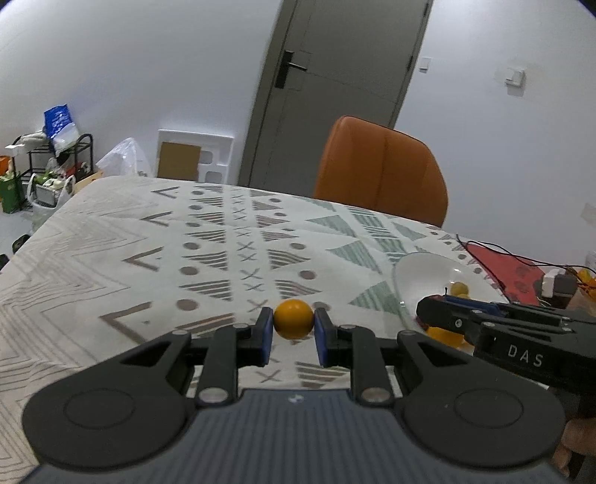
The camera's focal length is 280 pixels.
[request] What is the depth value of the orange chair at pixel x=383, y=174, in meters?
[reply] 0.784 meters.
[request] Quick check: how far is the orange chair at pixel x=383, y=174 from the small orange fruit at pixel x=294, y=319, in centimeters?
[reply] 74.5 centimeters.
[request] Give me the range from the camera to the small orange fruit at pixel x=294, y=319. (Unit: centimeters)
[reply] 13.8 centimeters.
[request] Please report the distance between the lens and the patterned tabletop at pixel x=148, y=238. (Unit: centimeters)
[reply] 28.4 centimeters.
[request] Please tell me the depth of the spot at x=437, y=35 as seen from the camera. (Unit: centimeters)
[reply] 111.8 centimeters.
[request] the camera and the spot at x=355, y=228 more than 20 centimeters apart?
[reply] Yes.
